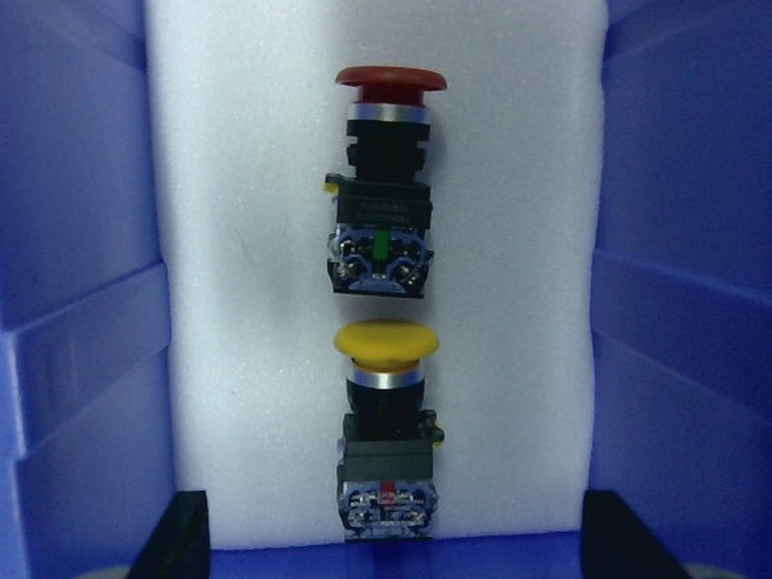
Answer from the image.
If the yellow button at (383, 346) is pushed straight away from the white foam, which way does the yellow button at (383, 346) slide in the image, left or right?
right

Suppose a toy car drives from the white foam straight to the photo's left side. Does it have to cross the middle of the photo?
no

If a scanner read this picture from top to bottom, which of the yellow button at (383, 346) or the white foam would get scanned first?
the white foam

